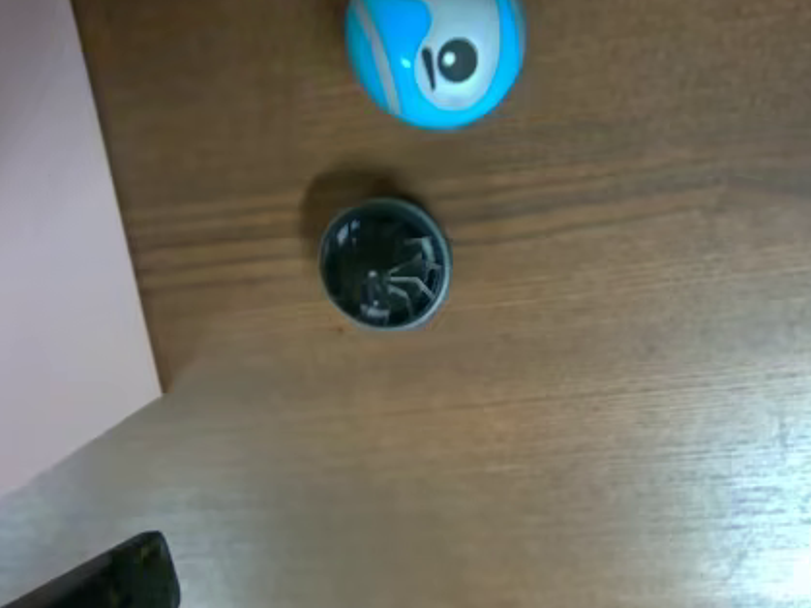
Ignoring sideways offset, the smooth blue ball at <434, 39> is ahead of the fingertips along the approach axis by 0.136m.
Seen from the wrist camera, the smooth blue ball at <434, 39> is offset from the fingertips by 0.014m left.
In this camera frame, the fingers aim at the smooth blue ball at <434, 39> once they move up.
